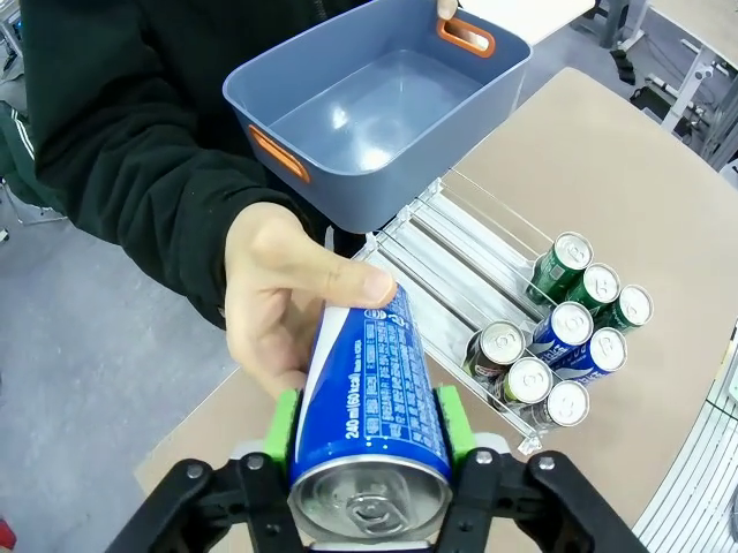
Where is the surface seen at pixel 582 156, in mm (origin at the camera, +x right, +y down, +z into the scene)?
(403, -233, 693)

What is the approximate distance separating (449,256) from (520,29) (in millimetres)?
706

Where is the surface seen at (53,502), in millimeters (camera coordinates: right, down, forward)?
(-1356, 961, 1200)

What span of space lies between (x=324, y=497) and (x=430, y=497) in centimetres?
2.9

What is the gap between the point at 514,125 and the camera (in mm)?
727

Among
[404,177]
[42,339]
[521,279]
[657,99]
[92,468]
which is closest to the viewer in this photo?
[404,177]

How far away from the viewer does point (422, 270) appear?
0.609 m

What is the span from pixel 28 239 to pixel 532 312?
8.152 feet

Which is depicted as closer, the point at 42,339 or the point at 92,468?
the point at 92,468

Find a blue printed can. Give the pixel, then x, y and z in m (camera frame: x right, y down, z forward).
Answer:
(369, 403), at (0.000, 0.036, 0.114)

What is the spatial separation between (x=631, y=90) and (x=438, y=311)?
7.951 ft

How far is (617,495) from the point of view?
0.461m

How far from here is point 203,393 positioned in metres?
1.433

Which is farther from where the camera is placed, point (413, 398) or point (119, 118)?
point (119, 118)

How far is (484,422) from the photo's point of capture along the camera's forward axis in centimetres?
52.1

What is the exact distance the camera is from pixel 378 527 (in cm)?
10.4

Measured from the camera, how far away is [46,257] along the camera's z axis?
170.3 centimetres

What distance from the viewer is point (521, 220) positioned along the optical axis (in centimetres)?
64.1

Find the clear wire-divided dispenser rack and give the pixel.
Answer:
(461, 271)
